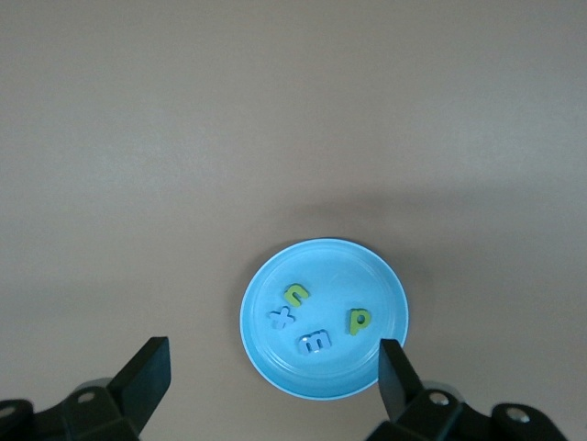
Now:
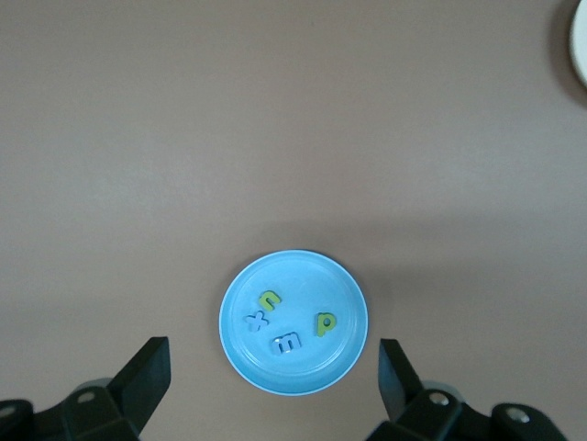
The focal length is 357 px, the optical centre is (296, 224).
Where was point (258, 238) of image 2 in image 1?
[283, 224]
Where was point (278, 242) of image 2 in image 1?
[306, 228]
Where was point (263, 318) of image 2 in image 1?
[289, 314]
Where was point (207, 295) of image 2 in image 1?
[226, 288]
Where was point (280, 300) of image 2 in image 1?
[308, 295]
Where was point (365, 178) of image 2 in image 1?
[407, 155]
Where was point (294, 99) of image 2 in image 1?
[326, 61]
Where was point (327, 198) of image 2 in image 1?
[363, 178]
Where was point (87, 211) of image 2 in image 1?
[87, 194]
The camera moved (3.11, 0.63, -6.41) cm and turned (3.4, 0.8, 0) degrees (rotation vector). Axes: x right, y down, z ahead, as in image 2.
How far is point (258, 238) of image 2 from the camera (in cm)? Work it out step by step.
Match in image 1: (283, 224)
Lens distortion: small
Without the rotation = (283, 224) rotated by (-3.4, -0.8, 0) degrees = (278, 245)
Shift in x = 278 − 258 = 20 px
Pixels from centre = 278 − 296 = -18 px
Depth = (focal length × move right − pixels from centre × move ahead) ÷ shift = (357 × 3.11 − (-18) × (-6.41)) ÷ 20 = (1110.27 − 115.38) ÷ 20 = 994.89 ÷ 20 = 49.7 cm
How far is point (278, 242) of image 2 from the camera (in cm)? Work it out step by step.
Match in image 1: (306, 228)
Lens distortion: small
Without the rotation = (306, 228) rotated by (-3.4, -0.8, 0) degrees = (301, 249)
Shift in x = 301 − 278 = 23 px
Pixels from centre = 301 − 296 = 5 px
Depth = (focal length × move right − pixels from centre × move ahead) ÷ shift = (357 × 3.11 − 5 × (-6.41)) ÷ 23 = (1110.27 − (-32.05)) ÷ 23 = 1142.32 ÷ 23 = 49.7 cm
